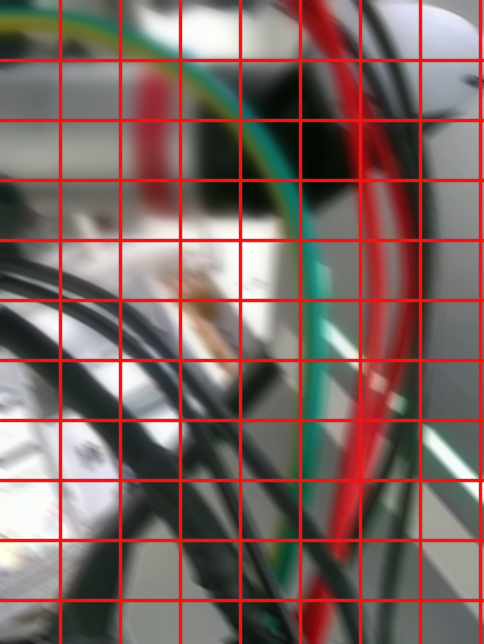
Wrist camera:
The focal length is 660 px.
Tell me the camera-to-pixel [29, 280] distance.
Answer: 3.9 inches
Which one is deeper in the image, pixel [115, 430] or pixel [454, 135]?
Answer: pixel [454, 135]
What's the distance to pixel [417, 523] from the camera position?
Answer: 6.6 inches
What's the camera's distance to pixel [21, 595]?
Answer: 98.7 inches
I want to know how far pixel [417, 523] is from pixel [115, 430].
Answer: 4.1 inches
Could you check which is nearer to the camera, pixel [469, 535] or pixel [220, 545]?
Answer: pixel [220, 545]
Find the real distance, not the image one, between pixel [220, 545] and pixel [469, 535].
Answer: 3.4 inches
